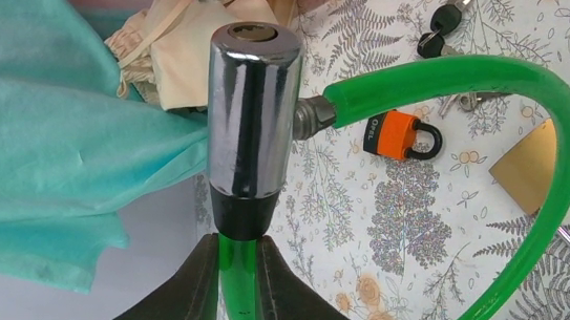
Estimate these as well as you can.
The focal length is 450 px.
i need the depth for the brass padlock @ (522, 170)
323 millimetres
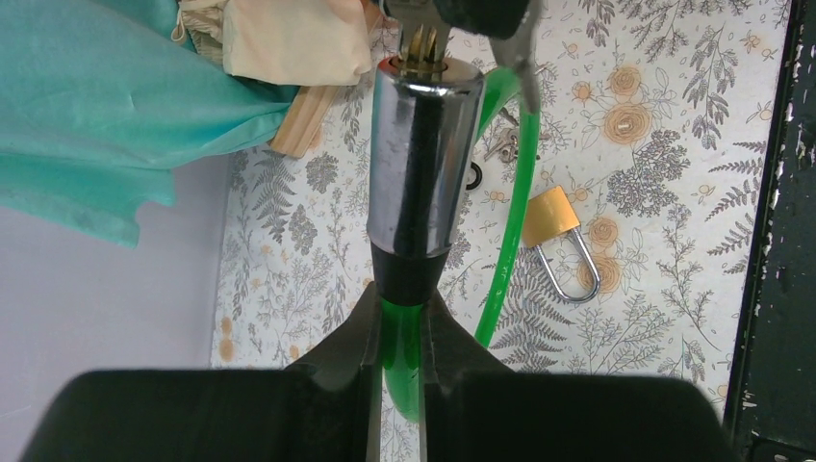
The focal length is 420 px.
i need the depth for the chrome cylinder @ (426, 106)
73 millimetres
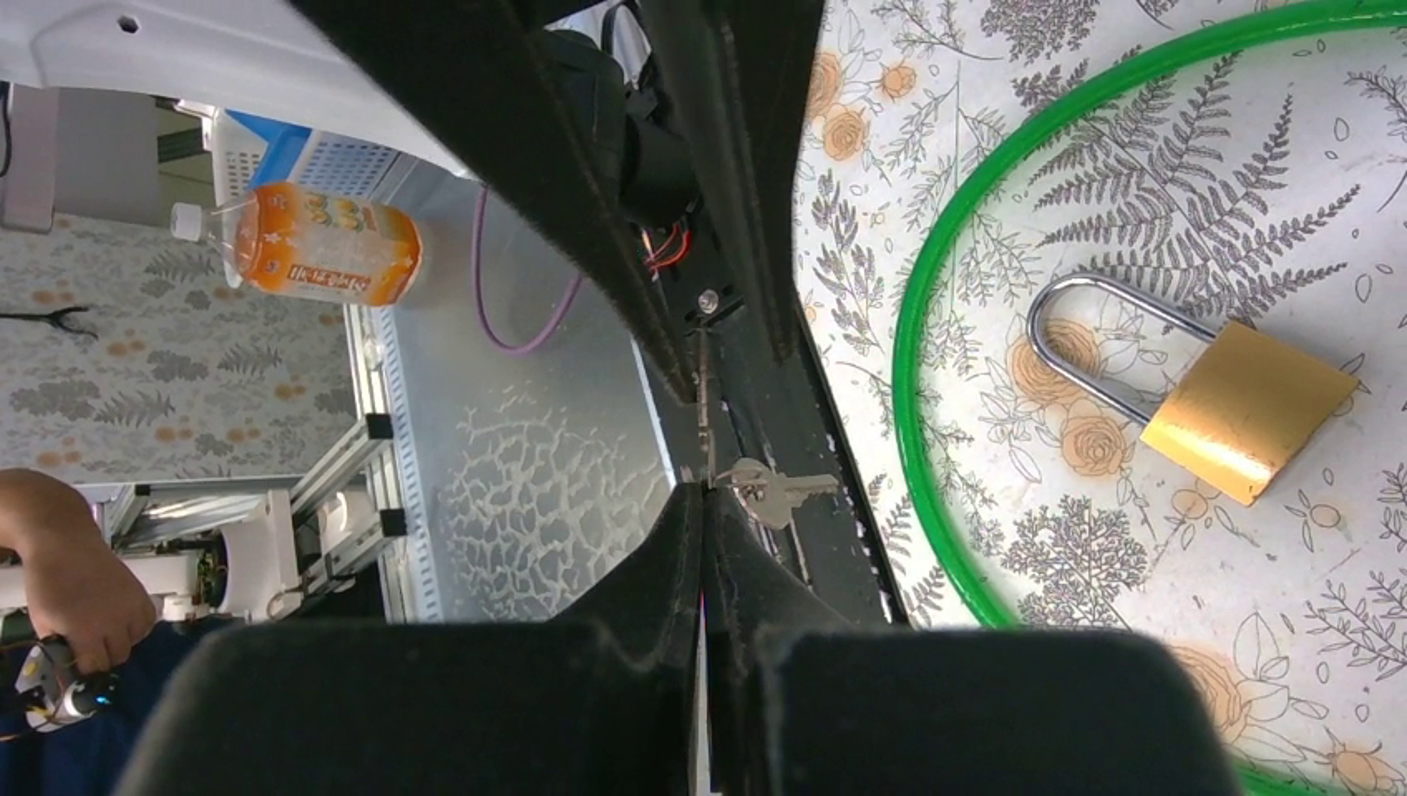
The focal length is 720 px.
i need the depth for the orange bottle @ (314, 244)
652 millimetres
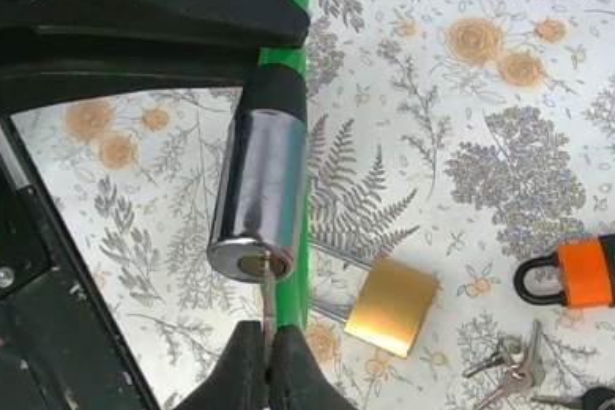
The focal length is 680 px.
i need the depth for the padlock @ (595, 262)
432 millimetres
